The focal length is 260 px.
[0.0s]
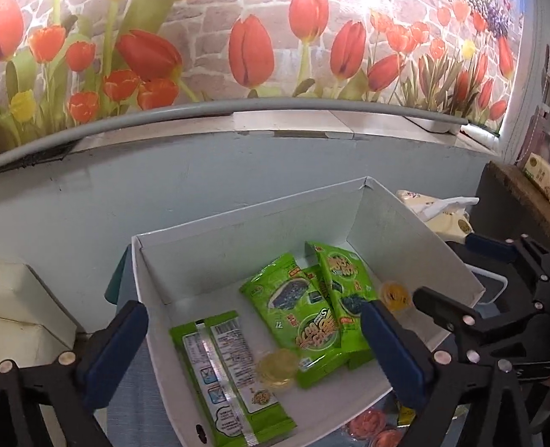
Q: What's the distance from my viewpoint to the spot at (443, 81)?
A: 15.0 inches.
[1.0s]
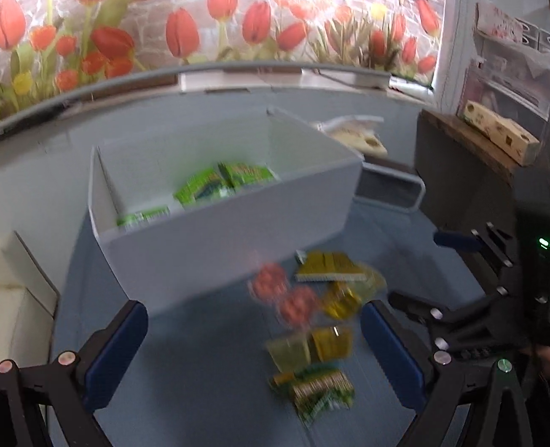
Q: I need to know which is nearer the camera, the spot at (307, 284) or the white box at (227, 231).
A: The white box at (227, 231).
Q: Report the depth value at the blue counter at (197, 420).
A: 6.6 inches.
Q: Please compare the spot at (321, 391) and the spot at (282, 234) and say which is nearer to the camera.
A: The spot at (321, 391).
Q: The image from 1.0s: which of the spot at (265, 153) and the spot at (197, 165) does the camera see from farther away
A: The spot at (265, 153).
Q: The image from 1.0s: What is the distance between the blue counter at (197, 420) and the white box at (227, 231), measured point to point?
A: 6.9 inches.
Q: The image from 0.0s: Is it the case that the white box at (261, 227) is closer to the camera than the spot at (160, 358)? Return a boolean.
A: False
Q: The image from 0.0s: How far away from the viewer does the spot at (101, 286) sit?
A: 20.7 inches.
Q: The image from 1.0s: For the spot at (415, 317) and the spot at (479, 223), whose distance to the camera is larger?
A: The spot at (479, 223).
